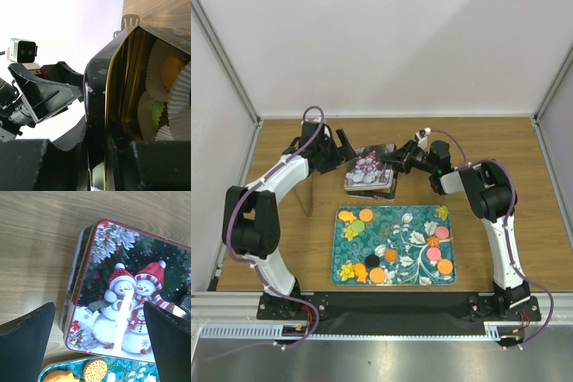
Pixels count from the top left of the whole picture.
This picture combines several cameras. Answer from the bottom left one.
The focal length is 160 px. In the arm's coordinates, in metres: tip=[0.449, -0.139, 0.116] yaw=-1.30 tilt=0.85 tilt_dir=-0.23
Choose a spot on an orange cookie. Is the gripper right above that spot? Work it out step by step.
Orange cookie: pixel (94, 370)
Going straight down, the gripper lands at: (82, 297)
Error right in the picture ≈ 0.041 m
Error up in the picture ≈ -0.147 m
Picture right, in the arm's axes = (cos(yaw), sin(yaw)) = (cos(-1.30), sin(-1.30)) = (0.267, -0.964)
Picture up, in the arm's axes = (-sin(yaw), cos(yaw)) = (0.964, 0.267)
Move = error right * picture right + error up * picture up = 0.041 * (0.267, -0.964) + (-0.147) * (0.964, 0.267) = (-0.131, -0.079) m
Target = tip + move = (0.449, -0.139) + (-0.131, -0.079) = (0.318, -0.218) m
Distance to move = sqrt((-0.131)^2 + (-0.079)^2) = 0.153 m
Lined up (within 0.02 m)? 0.153 >= 0.02, so no
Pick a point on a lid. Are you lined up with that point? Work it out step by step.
Lid: pixel (143, 290)
Going straight down, the gripper lands at: (82, 297)
Error right in the picture ≈ 0.072 m
Error up in the picture ≈ 0.006 m
Picture right, in the arm's axes = (cos(yaw), sin(yaw)) = (cos(-1.30), sin(-1.30)) = (0.267, -0.964)
Picture up, in the arm's axes = (-sin(yaw), cos(yaw)) = (0.964, 0.267)
Move = error right * picture right + error up * picture up = 0.072 * (0.267, -0.964) + 0.006 * (0.964, 0.267) = (0.025, -0.068) m
Target = tip + move = (0.449, -0.139) + (0.025, -0.068) = (0.474, -0.207) m
Distance to move = sqrt(0.025^2 + (-0.068)^2) = 0.072 m
Lined up (within 0.02 m)? 0.072 >= 0.02, so no
